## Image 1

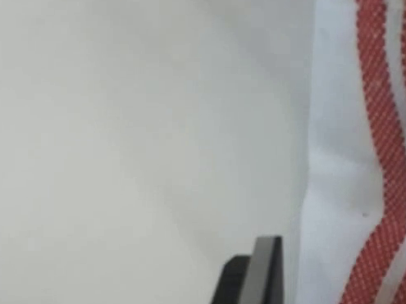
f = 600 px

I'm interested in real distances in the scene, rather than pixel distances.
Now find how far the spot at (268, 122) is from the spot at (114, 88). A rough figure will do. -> roughly 0.06 m
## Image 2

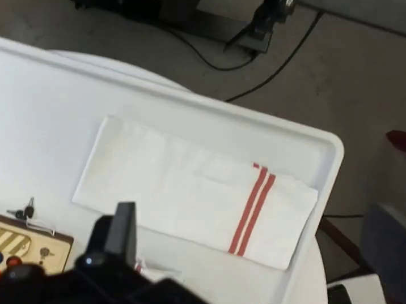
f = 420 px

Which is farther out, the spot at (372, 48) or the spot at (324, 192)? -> The spot at (372, 48) is more distant.
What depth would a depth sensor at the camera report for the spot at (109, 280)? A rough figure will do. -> It's roughly 0.10 m from the lens.
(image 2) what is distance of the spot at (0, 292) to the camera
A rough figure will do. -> 0.09 m.
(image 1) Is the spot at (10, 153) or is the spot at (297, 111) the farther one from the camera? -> It would be the spot at (10, 153).
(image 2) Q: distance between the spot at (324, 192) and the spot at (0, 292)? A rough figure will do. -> Approximately 0.61 m.
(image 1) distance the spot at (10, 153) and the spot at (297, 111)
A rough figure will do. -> It comes to 0.11 m.
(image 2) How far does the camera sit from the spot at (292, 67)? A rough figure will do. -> 1.53 m or so.
